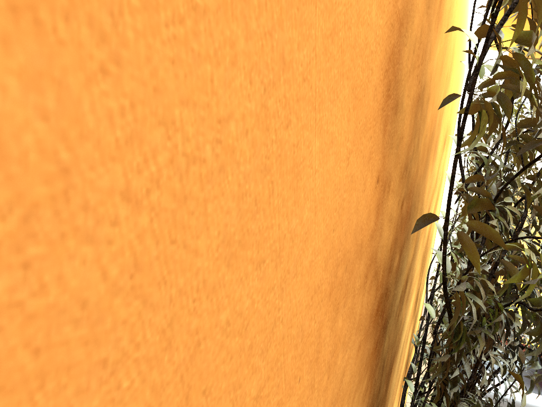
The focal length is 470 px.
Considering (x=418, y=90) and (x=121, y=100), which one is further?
(x=418, y=90)

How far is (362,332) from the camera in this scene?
87 centimetres

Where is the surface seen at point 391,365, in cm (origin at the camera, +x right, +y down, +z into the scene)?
(42, 56, 162)

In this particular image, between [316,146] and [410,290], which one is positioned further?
[410,290]

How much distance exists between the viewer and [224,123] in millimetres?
267

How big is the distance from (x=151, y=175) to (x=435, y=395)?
1.42 metres

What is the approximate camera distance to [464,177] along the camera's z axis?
120 cm

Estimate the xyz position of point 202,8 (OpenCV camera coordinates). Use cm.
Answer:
(-3, -10, 23)

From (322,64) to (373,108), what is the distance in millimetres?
247

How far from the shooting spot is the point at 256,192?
1.07 ft

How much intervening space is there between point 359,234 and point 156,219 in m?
0.50

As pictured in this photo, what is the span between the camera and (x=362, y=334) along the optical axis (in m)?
0.88

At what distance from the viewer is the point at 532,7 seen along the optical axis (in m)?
1.23

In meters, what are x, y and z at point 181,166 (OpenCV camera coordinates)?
(-0.04, -0.02, 0.23)

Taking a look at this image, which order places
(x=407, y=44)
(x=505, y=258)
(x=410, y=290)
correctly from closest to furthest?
1. (x=407, y=44)
2. (x=505, y=258)
3. (x=410, y=290)

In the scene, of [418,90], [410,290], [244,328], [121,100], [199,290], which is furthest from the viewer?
[410,290]

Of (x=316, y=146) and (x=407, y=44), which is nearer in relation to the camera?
(x=316, y=146)

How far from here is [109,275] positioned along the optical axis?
0.65 feet

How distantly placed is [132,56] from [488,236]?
32.6 inches

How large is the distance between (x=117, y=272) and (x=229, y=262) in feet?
0.36

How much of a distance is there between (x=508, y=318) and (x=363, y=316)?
1.77 feet

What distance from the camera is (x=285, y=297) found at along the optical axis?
1.38 feet

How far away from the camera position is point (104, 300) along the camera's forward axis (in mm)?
198
